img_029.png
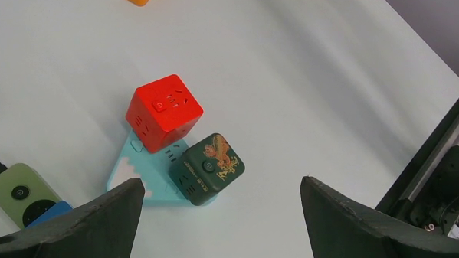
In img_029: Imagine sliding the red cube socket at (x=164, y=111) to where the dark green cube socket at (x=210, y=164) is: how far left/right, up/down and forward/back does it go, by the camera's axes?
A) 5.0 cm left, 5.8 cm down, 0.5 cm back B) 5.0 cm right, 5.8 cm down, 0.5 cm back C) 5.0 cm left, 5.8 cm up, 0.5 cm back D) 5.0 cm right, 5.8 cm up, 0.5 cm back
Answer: B)
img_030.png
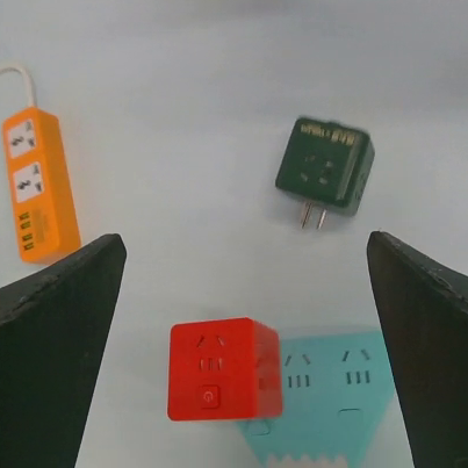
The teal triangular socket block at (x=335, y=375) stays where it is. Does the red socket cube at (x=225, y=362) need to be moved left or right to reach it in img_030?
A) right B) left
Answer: A)
